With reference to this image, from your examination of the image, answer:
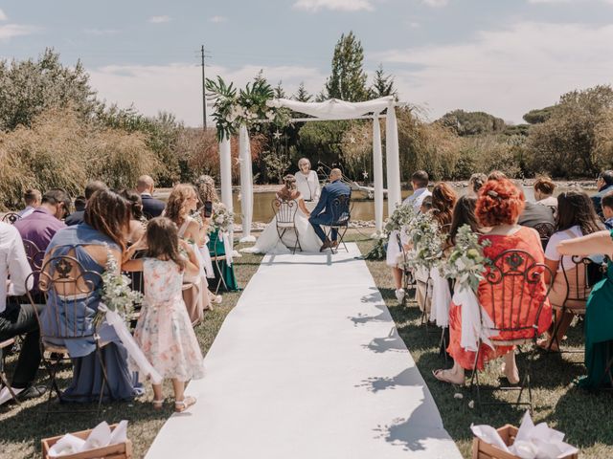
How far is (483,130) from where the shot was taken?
60438 mm

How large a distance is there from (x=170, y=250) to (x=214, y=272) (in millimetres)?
3819

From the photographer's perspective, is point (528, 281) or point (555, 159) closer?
point (528, 281)

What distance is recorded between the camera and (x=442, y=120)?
103ft

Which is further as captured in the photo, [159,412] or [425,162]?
[425,162]

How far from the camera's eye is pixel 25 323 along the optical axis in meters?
4.33

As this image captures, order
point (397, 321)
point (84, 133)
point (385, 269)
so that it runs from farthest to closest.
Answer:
point (84, 133), point (385, 269), point (397, 321)

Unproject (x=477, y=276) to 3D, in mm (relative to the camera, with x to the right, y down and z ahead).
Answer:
(1119, 310, 3730)

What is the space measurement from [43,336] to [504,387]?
336 cm

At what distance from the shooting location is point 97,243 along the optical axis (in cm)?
402

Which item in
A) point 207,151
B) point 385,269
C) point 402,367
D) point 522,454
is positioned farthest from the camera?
point 207,151

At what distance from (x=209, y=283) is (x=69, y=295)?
12.8ft

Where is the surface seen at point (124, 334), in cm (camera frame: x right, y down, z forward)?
(-127, 73, 396)

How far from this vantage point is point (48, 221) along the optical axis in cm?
546

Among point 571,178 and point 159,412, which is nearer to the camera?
point 159,412

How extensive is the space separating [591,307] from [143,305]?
3.31 m

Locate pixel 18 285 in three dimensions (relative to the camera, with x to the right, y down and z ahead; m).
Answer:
(-2.11, 0.41, 4.19)

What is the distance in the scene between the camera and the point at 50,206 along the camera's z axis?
233 inches

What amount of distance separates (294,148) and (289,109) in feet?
80.5

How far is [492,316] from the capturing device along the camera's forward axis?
3.96m

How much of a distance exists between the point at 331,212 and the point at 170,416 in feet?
22.1

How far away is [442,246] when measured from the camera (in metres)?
4.67

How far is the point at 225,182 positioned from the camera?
11.1 m
